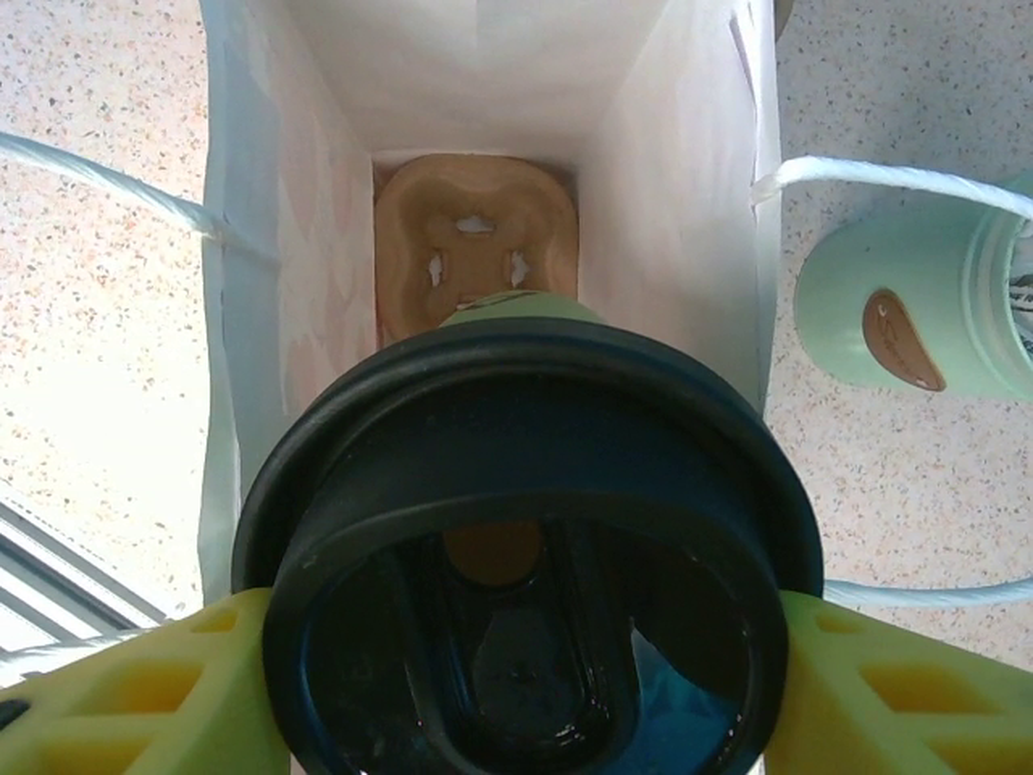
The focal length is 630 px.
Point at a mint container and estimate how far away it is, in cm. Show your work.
Location: (904, 307)
Opposite edges: (913, 204), (913, 389)
Size in the image = 389 − 204 = 185 px
Actual size ≈ 9.5 cm
Distance = focal length × actual size ÷ size in the image = 630 × 9.5 ÷ 185 = 32.4 cm
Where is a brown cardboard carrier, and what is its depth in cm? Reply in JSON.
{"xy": [475, 241], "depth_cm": 36.6}
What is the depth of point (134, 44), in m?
0.350
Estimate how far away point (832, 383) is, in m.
0.403
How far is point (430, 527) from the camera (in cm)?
6.6
